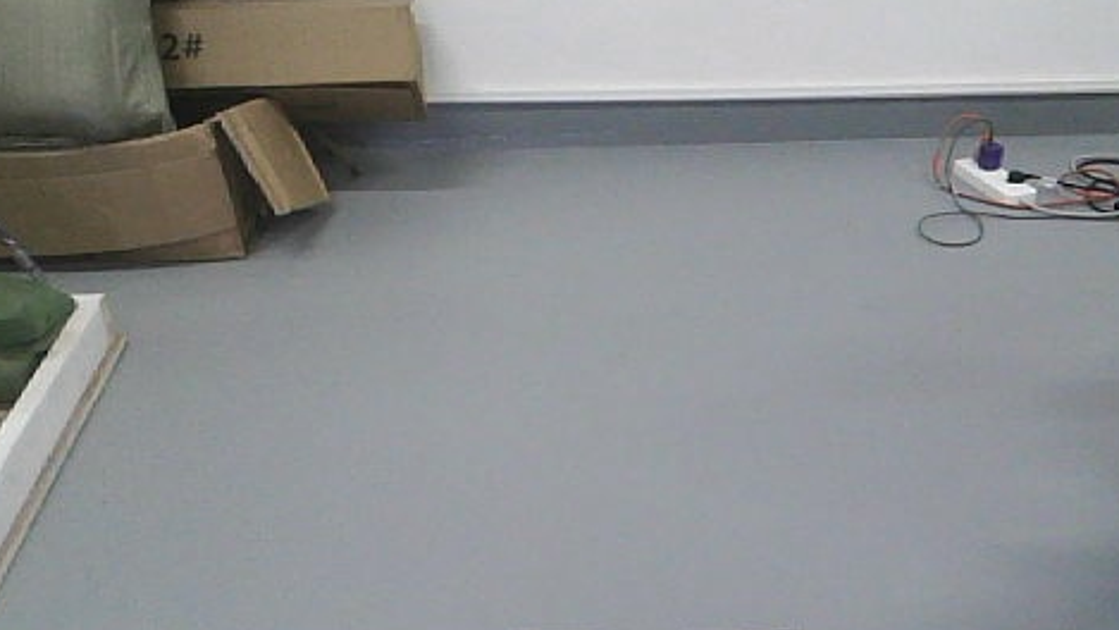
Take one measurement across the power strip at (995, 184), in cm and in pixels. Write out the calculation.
True size ≈ 18.9 cm
Opposite edges: (952, 171), (1034, 196)
Size in pixels = √((1034 − 952)² + (196 − 171)²) = 86 px
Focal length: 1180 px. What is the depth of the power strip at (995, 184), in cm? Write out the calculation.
Depth = focal length × true size ÷ size in pixels = 1180 × 18.9 ÷ 86 = 259.3 cm
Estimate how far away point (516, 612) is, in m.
1.448
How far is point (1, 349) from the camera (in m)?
1.739
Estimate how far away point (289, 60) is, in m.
2.312
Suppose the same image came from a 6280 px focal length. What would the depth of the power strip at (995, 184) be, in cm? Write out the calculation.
Depth = focal length × true size ÷ size in pixels = 6280 × 18.9 ÷ 86 = 1380.1 cm
